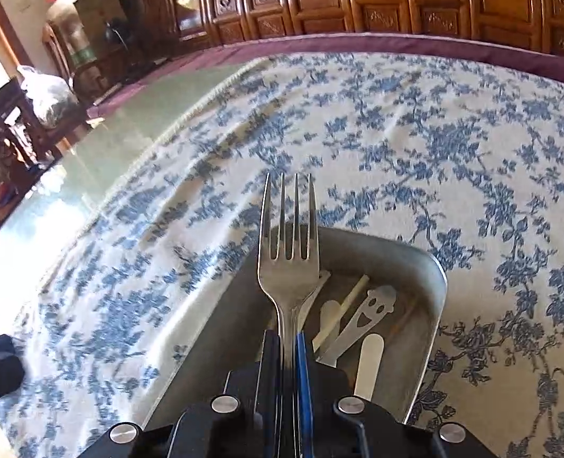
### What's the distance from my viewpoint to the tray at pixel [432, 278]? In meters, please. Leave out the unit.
0.174

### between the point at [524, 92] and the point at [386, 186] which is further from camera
point at [524, 92]

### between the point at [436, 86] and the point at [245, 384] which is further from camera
point at [436, 86]

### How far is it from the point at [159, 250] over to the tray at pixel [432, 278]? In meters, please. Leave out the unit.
0.251

